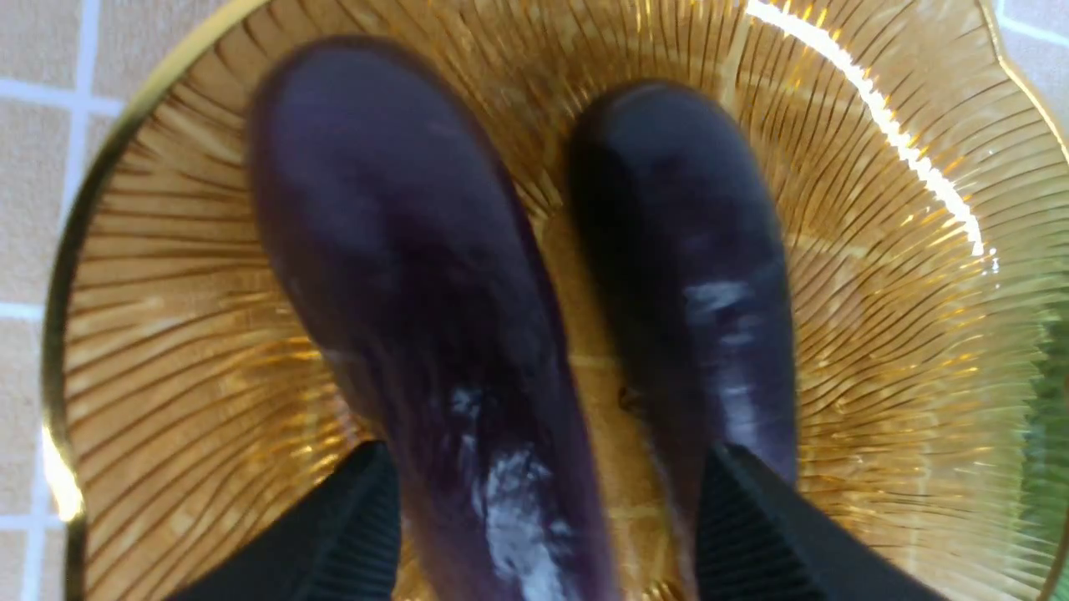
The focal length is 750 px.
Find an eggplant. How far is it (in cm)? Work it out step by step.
Position in the image: (677, 224)
Edge pixels: (613, 334), (786, 278)
Span in the image = sqrt((786 - 613)**2 + (334 - 278)**2) = 182 px
Actual span ~ 4.0 cm
Distance = focal length * actual span / span in the image = 750 * 4.0 / 182 = 16.5 cm
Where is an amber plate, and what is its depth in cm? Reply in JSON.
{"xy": [959, 493], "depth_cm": 22.7}
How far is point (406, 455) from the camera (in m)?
0.136
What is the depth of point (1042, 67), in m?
0.247
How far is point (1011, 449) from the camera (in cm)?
22.4
